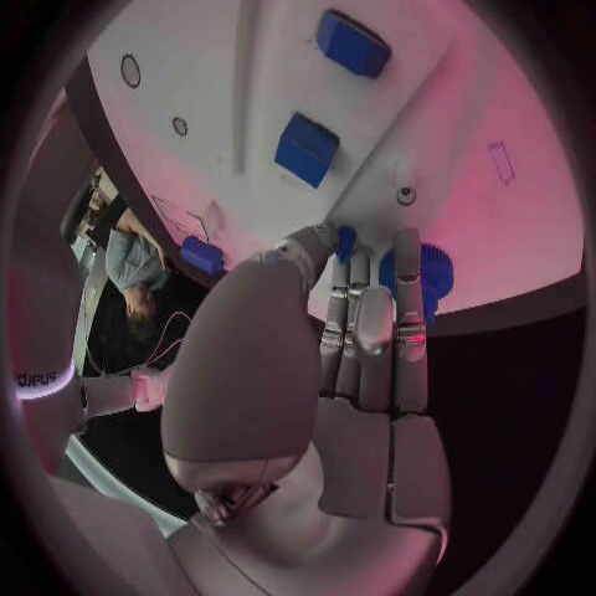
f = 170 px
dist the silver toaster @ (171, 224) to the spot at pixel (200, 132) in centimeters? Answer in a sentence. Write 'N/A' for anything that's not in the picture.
N/A
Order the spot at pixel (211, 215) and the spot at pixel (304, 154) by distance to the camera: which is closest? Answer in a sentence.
The spot at pixel (304, 154) is nearer the lens.
